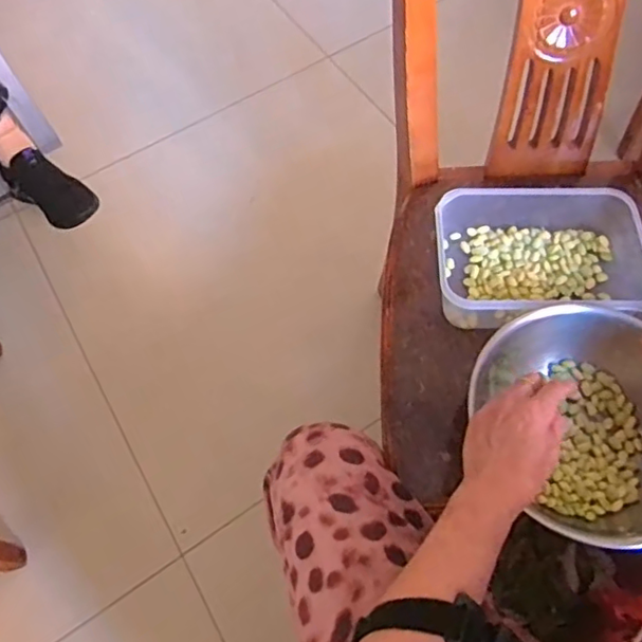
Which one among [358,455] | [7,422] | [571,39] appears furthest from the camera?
[7,422]

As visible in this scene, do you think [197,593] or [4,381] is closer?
[197,593]

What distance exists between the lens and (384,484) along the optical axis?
21.92 inches

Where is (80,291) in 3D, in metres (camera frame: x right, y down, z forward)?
(-0.483, -0.063, 1.227)

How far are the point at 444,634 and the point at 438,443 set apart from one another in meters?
0.23

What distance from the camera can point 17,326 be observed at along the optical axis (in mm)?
1212

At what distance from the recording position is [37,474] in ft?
3.56

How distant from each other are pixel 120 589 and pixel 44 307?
0.56m

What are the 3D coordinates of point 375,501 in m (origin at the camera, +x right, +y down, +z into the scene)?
(0.049, 0.157, 0.538)

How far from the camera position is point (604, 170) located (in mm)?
756

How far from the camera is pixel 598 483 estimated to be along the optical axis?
1.820 feet

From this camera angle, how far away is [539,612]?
0.78m

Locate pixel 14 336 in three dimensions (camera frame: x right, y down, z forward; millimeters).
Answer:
(-597, 27, 1198)

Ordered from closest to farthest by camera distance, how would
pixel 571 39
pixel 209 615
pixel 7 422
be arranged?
pixel 571 39 → pixel 209 615 → pixel 7 422

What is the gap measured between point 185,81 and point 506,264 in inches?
45.30

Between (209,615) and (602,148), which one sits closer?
(209,615)

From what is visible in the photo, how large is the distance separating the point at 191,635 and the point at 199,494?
204mm

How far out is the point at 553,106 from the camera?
27.06 inches

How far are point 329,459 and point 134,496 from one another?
611 millimetres

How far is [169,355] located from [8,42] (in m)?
0.97

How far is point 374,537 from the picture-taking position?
511 millimetres

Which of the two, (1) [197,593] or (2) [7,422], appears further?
(2) [7,422]

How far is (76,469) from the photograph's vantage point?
1.08 meters
